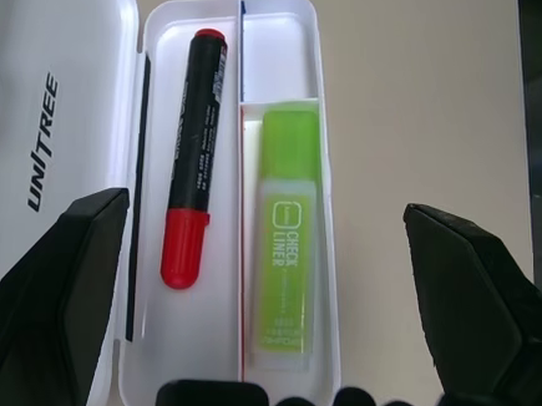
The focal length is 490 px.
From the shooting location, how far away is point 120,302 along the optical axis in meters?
0.198

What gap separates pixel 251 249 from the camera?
210mm

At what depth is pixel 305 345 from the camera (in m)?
0.193

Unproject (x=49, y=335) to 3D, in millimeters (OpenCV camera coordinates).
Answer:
(-35, 21, 76)

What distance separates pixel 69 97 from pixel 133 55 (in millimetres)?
52

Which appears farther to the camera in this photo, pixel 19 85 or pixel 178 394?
pixel 19 85

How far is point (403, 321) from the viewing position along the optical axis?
201mm

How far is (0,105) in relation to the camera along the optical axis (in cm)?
15.3

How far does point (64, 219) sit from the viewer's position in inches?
3.81

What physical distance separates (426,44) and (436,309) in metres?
0.169

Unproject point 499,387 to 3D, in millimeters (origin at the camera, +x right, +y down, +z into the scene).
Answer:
(38, 31, 86)

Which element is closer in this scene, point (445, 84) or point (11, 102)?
point (11, 102)

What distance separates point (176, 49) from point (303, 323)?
0.478 ft

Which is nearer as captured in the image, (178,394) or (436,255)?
(178,394)

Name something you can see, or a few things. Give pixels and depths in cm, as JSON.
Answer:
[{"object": "light green highlighter", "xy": [284, 232], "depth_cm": 20.5}, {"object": "red marker", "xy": [188, 162], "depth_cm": 21.4}]

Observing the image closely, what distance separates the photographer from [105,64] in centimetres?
21.5

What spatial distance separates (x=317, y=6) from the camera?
0.250m

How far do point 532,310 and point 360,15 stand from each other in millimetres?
197
